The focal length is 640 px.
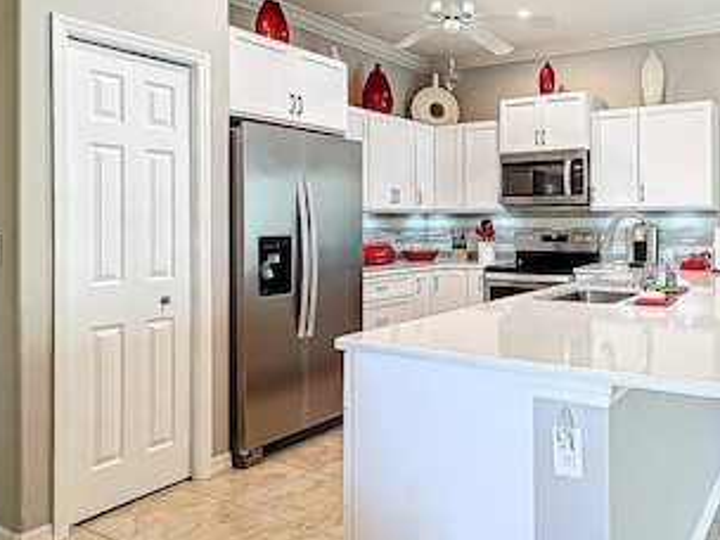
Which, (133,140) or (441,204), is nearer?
(133,140)

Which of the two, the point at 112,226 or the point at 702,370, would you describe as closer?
the point at 702,370

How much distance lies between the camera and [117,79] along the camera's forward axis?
9.71ft

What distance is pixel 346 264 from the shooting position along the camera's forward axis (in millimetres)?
3920

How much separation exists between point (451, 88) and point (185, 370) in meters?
3.35

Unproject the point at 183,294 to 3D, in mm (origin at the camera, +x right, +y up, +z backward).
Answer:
(-776, -98, -3244)

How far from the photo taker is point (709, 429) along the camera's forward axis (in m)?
2.44

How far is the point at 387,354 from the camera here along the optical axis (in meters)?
1.85

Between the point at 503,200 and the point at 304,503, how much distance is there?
9.19ft

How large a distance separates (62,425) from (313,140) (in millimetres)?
1781

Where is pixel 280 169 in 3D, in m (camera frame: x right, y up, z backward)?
(-0.38, 0.55, -3.51)

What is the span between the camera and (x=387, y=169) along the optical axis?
16.0 feet

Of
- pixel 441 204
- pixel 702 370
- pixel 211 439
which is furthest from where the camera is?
pixel 441 204

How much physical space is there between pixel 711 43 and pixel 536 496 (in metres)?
3.95

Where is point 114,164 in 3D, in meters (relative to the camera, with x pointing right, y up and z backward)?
(-1.00, 0.47, -2.98)

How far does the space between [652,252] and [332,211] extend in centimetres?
211

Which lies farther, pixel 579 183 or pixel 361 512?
pixel 579 183

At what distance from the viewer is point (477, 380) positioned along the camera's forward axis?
1652 mm

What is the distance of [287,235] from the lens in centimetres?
357

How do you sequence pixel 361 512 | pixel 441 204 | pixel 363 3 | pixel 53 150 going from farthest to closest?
pixel 441 204 > pixel 363 3 > pixel 53 150 > pixel 361 512

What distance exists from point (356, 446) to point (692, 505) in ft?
4.28

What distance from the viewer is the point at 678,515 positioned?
2040mm

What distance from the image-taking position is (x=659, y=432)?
1.81 metres
